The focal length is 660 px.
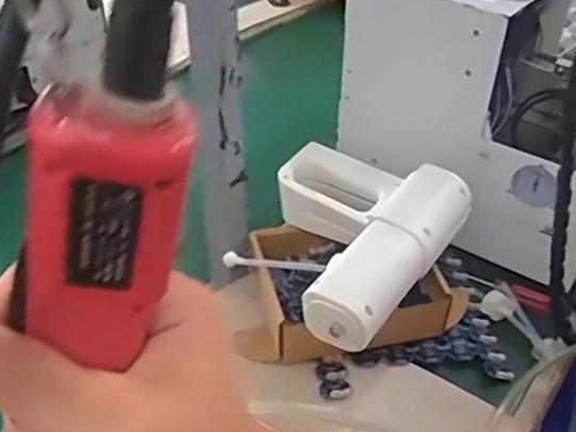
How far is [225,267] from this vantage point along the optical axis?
67.1cm

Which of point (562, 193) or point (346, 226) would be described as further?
point (346, 226)

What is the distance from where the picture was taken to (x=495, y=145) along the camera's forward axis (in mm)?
657

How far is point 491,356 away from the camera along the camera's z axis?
0.618 m

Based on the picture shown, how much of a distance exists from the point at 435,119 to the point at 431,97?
0.076ft

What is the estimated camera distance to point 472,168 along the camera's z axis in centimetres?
68.7

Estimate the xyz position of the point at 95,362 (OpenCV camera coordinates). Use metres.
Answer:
(-0.060, 0.046, 0.212)

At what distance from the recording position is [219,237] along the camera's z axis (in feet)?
2.164

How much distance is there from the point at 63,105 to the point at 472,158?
569mm

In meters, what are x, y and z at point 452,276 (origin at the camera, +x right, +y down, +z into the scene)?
(0.180, 0.066, 0.710)

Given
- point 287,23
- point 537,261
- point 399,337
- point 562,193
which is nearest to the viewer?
point 562,193

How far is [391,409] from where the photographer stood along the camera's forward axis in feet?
1.851

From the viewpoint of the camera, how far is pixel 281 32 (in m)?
1.434

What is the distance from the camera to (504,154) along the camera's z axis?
65.9cm

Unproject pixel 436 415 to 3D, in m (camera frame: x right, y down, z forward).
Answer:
(0.128, 0.172, 0.557)

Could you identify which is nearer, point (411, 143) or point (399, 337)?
point (399, 337)

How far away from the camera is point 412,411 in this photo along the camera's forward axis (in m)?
0.560

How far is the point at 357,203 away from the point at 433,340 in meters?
0.156

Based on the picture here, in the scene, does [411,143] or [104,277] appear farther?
[411,143]

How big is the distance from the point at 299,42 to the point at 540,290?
2.999 ft

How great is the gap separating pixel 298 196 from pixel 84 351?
1.507 feet

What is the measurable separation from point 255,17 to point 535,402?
102.4cm

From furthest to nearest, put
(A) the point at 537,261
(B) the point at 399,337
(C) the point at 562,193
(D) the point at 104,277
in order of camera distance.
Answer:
(A) the point at 537,261
(B) the point at 399,337
(C) the point at 562,193
(D) the point at 104,277
